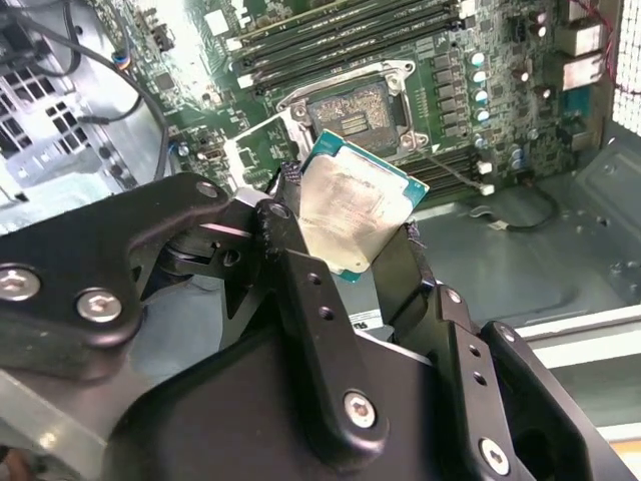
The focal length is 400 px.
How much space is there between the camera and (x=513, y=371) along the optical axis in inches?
3.98

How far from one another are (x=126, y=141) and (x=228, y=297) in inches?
10.75

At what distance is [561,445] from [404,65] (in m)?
0.251

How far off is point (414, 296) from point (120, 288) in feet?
0.288

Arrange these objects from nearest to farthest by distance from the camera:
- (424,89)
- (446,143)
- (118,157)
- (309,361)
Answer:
(309,361) → (424,89) → (446,143) → (118,157)

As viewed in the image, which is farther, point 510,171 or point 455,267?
point 510,171

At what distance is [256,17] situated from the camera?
0.851 feet

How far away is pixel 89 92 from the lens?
0.994ft

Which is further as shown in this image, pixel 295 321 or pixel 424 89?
pixel 424 89

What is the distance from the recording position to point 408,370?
8.6 centimetres

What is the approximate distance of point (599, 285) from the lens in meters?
0.228

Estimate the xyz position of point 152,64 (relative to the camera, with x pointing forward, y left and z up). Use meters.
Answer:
(0.278, 0.117, 0.123)

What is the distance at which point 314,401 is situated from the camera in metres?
0.062

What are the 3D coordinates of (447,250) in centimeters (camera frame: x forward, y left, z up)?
(30.2, -9.8, -0.9)

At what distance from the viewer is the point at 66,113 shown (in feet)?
0.982

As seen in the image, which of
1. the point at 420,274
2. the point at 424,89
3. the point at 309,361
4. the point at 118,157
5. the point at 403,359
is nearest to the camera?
the point at 309,361

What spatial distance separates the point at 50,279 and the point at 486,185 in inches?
12.13

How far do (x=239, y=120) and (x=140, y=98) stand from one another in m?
0.075

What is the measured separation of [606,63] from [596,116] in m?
0.038

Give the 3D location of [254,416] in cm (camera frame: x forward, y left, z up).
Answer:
(6.0, 1.0, -2.7)

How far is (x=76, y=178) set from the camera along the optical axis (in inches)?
9.46

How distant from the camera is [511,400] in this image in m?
0.099
